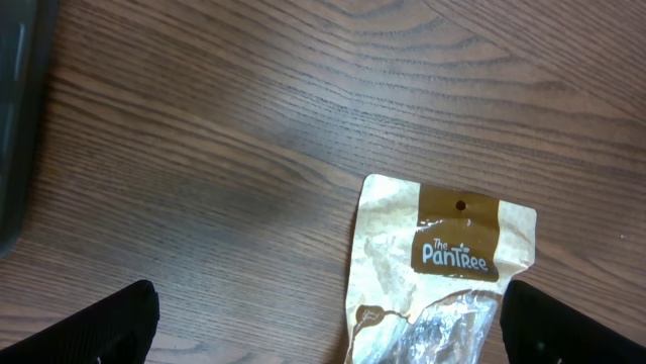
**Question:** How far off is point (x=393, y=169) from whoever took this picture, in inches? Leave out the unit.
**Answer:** 9.6

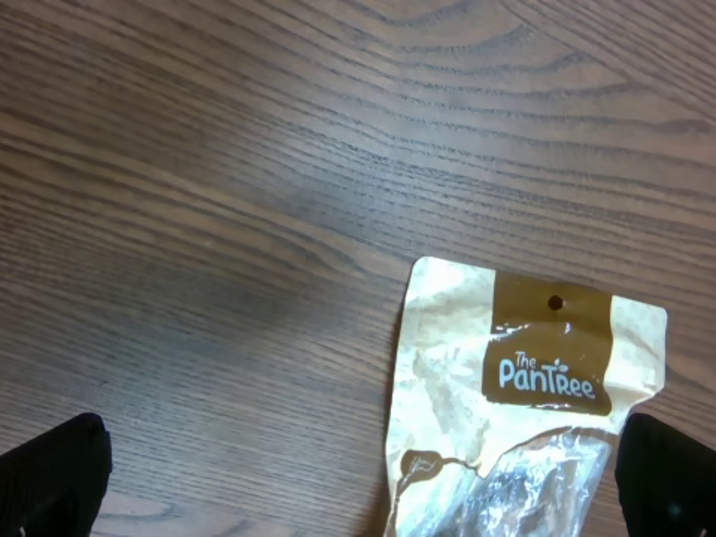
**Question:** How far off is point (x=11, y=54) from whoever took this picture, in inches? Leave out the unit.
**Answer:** 7.6

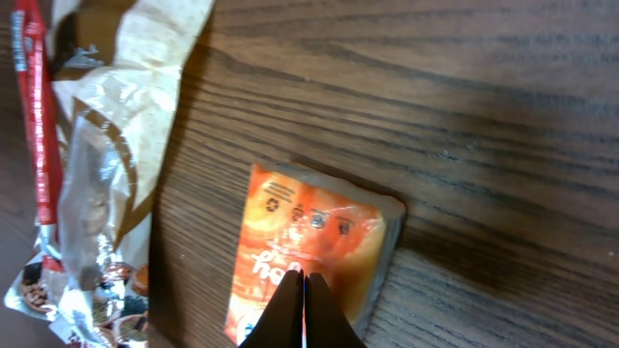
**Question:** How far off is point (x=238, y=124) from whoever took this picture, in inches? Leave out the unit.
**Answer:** 5.7

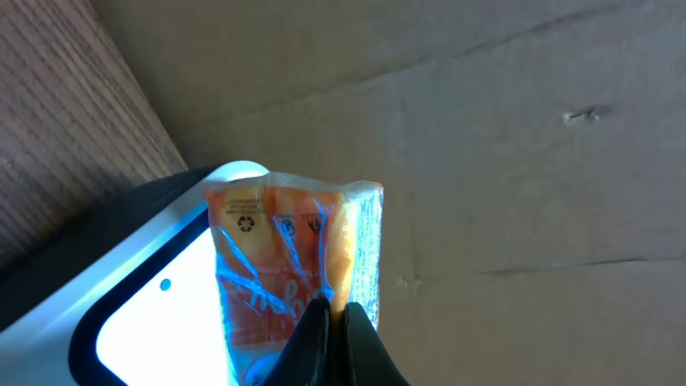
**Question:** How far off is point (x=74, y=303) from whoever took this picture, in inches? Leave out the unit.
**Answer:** 3.5

